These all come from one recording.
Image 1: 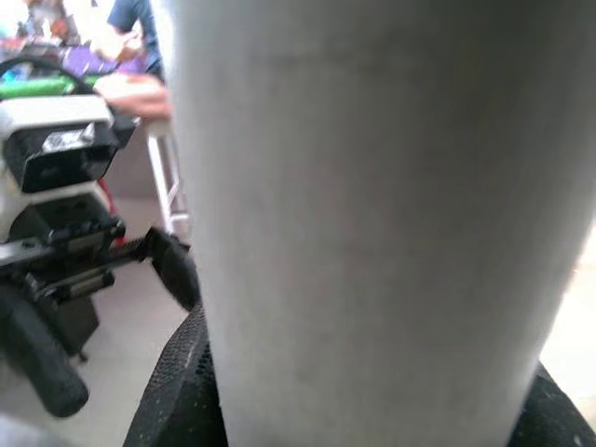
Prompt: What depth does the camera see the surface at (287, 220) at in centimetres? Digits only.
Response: 5

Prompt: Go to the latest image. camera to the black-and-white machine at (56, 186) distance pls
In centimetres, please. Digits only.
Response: 19

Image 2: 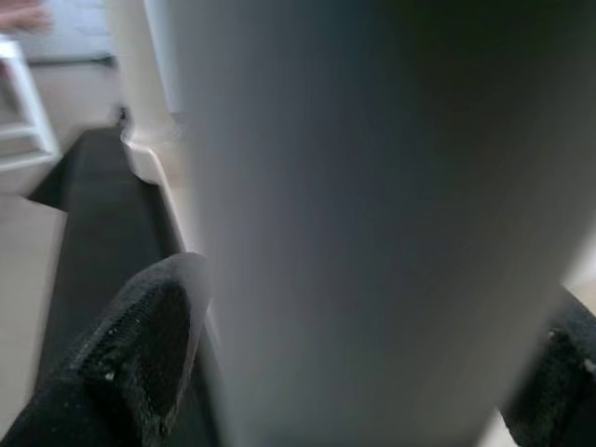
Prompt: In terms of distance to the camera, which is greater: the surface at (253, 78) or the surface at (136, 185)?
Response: surface at (136, 185)

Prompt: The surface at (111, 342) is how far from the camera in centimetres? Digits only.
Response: 6

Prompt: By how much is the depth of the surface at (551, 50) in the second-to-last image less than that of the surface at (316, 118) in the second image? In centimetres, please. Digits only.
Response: 3

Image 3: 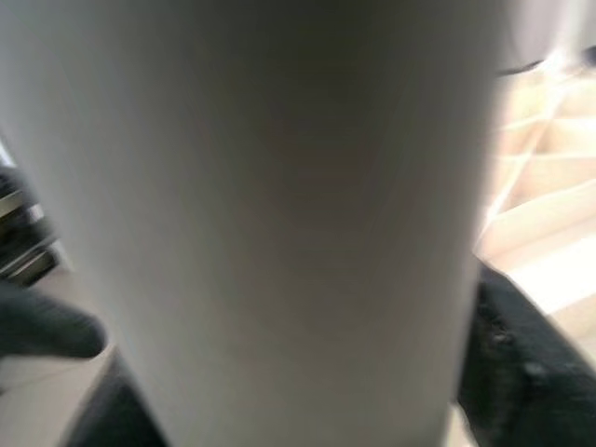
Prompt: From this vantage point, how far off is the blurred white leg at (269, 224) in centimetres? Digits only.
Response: 4

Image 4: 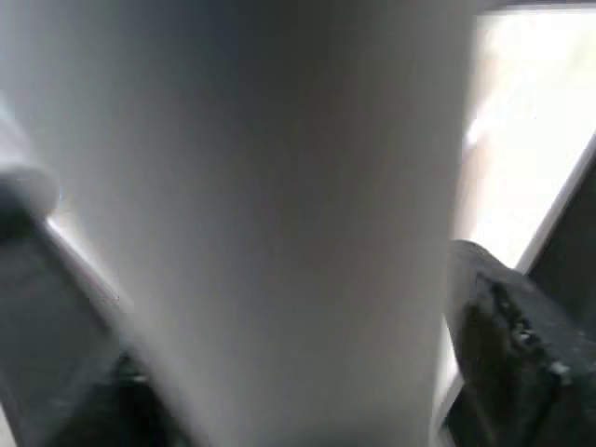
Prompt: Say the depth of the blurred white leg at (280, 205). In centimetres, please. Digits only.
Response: 5

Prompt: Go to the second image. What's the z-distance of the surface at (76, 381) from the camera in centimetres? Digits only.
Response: 6

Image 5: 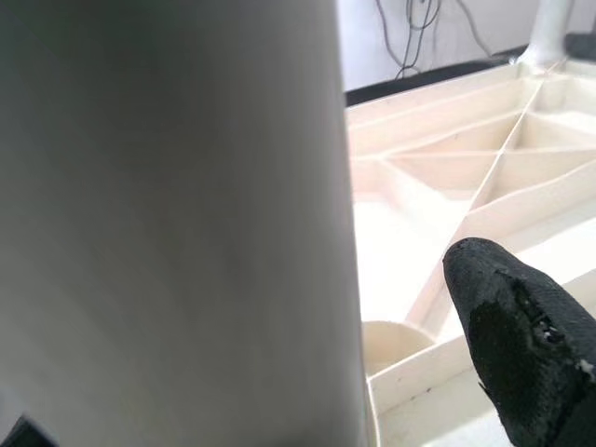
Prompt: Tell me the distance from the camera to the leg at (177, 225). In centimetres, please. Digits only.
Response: 4

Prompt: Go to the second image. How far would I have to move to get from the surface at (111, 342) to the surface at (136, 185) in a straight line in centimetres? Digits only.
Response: 29

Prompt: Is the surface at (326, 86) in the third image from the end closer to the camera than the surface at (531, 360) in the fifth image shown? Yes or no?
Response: Yes.

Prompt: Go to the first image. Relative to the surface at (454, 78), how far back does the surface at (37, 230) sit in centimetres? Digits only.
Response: 15

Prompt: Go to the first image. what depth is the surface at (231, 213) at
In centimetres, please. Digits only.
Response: 5

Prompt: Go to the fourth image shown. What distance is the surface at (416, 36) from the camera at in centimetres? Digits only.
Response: 6

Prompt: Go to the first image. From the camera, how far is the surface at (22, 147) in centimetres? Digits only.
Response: 16

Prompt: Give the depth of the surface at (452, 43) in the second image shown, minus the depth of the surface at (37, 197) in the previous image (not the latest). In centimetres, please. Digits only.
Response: -6

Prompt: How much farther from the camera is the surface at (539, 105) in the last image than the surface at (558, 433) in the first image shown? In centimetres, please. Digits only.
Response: 35

